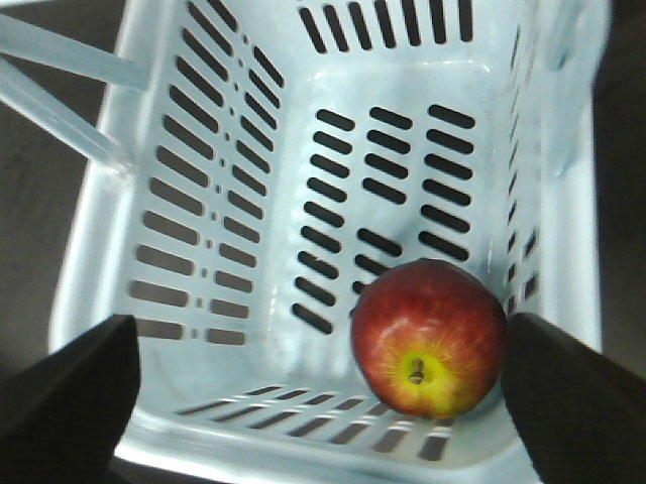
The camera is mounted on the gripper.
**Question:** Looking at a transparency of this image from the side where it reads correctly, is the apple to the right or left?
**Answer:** right

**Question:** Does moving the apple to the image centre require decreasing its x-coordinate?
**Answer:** yes

